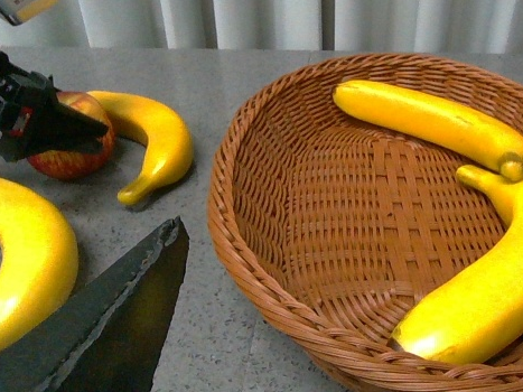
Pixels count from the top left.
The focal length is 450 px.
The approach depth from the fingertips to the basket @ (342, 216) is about 0.174 meters.
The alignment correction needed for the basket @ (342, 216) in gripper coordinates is 0.009 meters to the right and 0.148 meters down.
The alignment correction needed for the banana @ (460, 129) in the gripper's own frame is 0.108 meters to the right and 0.113 meters down.
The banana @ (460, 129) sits 0.287 meters from the gripper's fingertips.
